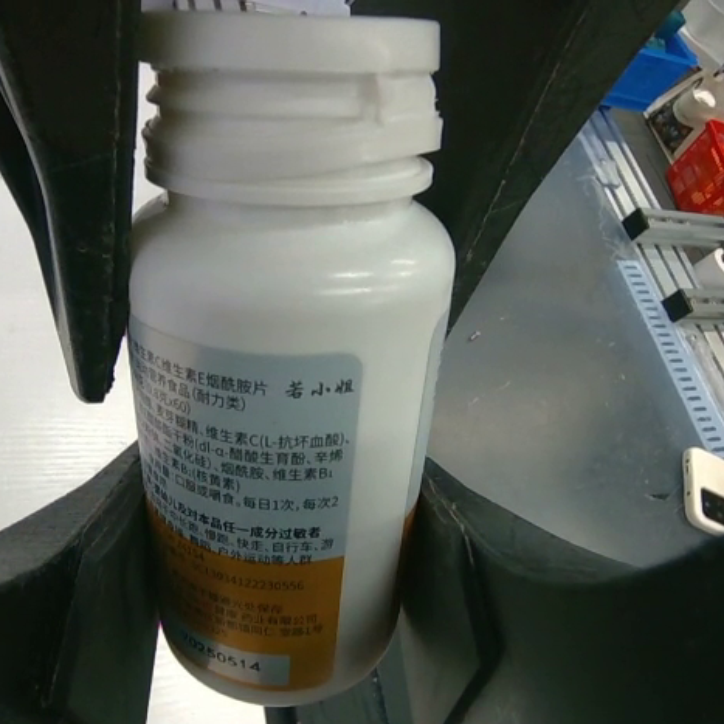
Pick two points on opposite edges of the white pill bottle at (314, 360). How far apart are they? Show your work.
Real size ~ 4.4 cm
Edges: (130, 353), (436, 366)
Apparent size = sqrt((436 - 130)**2 + (366 - 353)**2) = 306 px
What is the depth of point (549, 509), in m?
0.504
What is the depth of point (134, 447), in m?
0.131
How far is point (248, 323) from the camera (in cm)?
7.4
